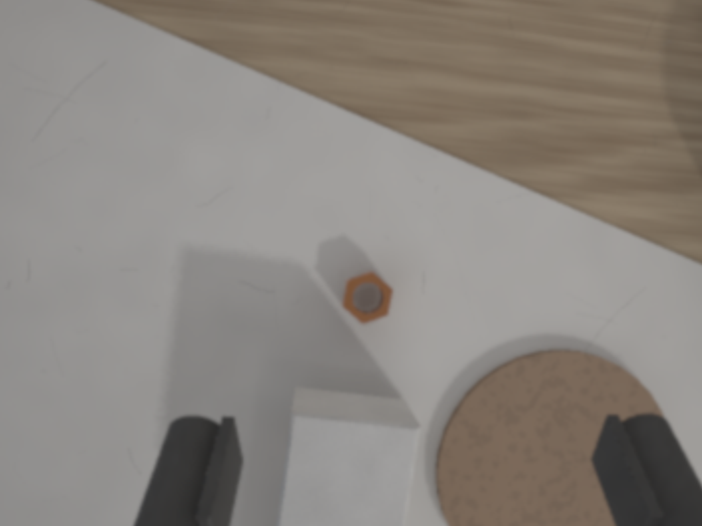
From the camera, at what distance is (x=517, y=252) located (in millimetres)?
212

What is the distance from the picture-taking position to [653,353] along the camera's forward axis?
216 mm

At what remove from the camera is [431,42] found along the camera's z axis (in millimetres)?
211

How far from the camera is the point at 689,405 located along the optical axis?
21.8 centimetres

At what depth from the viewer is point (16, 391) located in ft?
0.668

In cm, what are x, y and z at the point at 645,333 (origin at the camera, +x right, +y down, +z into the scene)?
(11.2, 2.7, 21.6)

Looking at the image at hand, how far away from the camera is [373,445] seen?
0.579ft

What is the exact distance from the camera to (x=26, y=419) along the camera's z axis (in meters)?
0.204

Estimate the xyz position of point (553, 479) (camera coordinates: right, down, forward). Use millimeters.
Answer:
(77, 82, 211)

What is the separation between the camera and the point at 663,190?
217 mm

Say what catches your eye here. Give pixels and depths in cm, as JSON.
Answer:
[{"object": "nut", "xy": [377, 309], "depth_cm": 20.2}, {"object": "coaster", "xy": [535, 467], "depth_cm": 21.0}]
